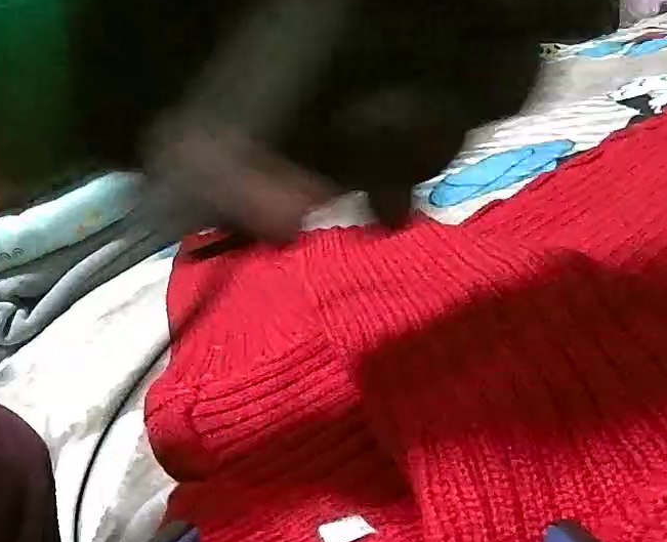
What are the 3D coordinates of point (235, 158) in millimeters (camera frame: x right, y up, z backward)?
(-22, 25, -169)

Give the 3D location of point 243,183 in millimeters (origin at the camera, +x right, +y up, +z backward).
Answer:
(-20, 20, -172)

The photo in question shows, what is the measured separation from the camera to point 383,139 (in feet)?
0.551

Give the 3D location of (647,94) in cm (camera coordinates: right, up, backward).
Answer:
(26.6, 15.7, -60.6)

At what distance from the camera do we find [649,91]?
612 millimetres

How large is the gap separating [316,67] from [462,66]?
0.102 feet

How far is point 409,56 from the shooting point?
0.519 ft

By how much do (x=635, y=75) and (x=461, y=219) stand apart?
15.88 inches

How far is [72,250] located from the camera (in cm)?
60.6

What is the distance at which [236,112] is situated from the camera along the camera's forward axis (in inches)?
6.51

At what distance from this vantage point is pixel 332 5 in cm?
15.2

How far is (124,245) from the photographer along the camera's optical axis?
61.8 cm

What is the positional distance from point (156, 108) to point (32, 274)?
48.3 centimetres

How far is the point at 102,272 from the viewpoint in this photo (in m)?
0.617

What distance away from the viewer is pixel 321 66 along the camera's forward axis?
0.159m
